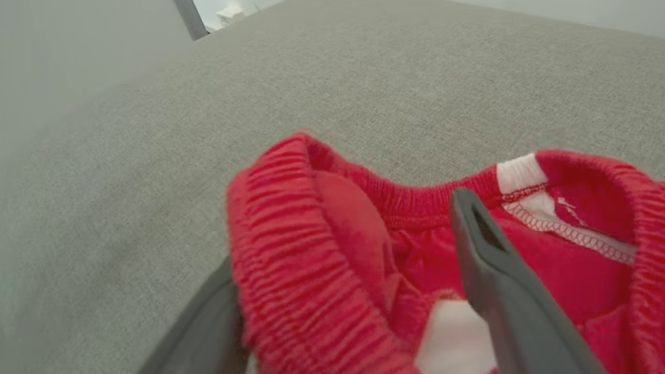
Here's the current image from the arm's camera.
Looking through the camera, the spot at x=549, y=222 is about 16 cm away.
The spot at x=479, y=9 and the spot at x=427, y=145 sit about 24 cm from each other.
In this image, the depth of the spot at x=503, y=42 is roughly 31 cm.
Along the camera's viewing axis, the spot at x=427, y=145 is 23 cm out.
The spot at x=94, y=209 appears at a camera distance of 30 cm.
